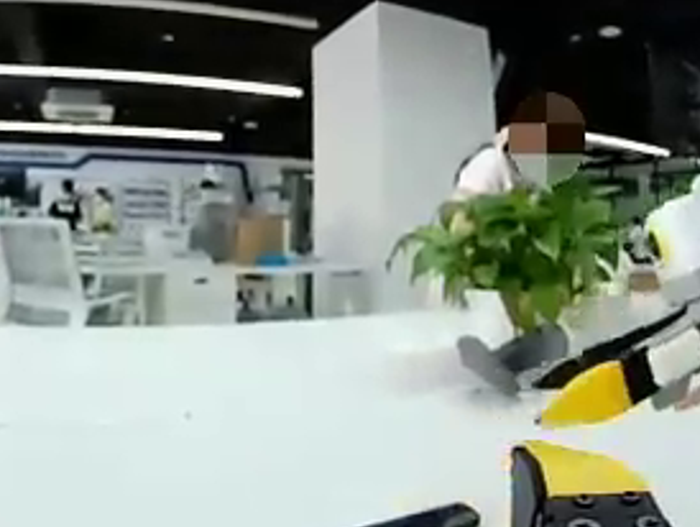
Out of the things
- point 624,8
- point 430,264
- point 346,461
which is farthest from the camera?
point 624,8

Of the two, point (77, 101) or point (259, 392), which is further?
point (77, 101)

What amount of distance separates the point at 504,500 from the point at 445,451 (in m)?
0.118

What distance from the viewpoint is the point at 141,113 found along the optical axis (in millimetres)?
4311

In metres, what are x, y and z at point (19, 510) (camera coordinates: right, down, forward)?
(-0.245, 0.209, 0.339)

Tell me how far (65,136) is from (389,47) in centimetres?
300.3

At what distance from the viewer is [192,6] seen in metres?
2.955

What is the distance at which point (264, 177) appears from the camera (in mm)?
4622

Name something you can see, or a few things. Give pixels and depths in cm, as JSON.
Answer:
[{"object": "white tabletop", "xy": [164, 415], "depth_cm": 60.7}, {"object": "potted plant", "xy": [527, 249], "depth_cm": 76.0}]

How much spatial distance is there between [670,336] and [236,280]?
2.628m

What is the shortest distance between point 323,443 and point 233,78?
170.33 inches

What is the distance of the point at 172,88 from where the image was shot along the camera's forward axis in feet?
13.969

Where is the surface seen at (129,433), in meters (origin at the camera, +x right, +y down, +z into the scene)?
(-0.231, 0.194, 0.538)

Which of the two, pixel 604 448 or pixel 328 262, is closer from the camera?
pixel 604 448

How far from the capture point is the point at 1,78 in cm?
375.2

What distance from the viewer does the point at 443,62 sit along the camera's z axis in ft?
10.620

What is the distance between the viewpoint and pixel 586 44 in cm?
357.9

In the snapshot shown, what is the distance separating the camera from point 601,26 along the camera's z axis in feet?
11.287
